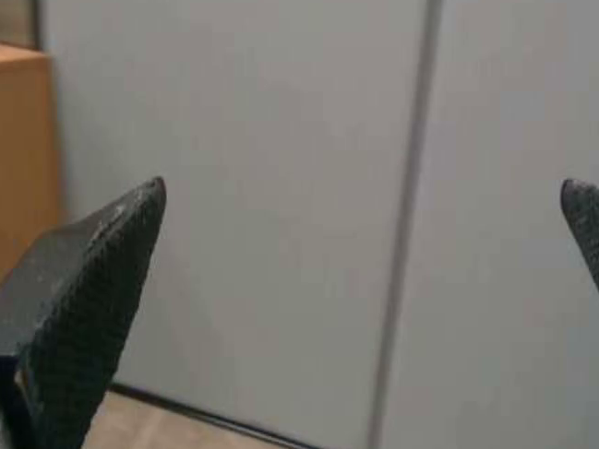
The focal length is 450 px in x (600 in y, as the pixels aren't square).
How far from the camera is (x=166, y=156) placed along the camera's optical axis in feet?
2.43

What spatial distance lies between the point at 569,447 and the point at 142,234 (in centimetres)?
86.4

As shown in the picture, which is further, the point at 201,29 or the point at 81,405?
the point at 201,29

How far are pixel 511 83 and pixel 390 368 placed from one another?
1.320 ft

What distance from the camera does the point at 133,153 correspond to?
0.75 meters

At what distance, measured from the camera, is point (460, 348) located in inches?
29.17

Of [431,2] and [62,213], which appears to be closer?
[431,2]

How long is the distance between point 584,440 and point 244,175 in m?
0.66

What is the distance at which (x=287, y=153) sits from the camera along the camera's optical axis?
0.69 m

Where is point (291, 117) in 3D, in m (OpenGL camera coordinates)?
(-0.012, 0.123, -0.677)

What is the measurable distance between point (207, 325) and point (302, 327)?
0.576 feet

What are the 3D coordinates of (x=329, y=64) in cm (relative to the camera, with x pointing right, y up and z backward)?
(4.3, 17.6, -64.0)

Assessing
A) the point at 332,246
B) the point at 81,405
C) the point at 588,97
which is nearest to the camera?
the point at 81,405

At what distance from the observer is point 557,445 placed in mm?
754

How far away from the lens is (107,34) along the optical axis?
2.285 ft

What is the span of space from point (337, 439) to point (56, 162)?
0.62m

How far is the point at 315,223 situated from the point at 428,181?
18.5cm

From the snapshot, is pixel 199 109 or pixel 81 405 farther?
pixel 199 109

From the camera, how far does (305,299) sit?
2.527ft

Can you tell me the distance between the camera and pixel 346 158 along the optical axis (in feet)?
2.23

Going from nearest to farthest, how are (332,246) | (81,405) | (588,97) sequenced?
(81,405)
(588,97)
(332,246)

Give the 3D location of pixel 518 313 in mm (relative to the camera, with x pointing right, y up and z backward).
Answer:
(347, -105, -701)

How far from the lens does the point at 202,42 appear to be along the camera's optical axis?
66.9 cm
